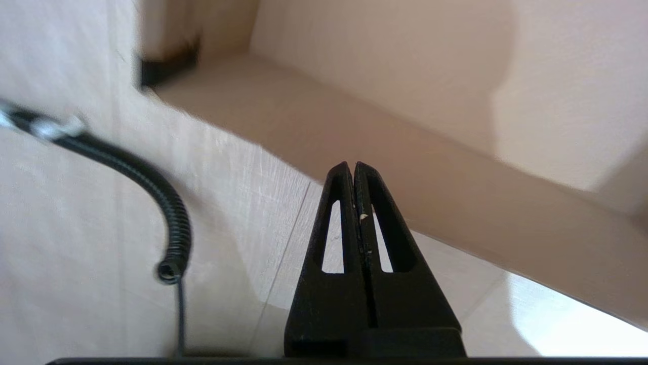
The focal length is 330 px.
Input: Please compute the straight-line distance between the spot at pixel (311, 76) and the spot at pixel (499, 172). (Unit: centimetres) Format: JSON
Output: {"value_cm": 15}
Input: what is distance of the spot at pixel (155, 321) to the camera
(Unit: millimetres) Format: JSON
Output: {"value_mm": 480}
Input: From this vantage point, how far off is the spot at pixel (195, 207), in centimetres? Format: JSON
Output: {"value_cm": 34}
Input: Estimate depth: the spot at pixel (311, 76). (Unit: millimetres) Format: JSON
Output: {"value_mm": 247}
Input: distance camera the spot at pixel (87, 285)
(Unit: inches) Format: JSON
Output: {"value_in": 19}
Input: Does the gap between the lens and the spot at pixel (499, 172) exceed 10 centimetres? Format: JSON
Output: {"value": true}
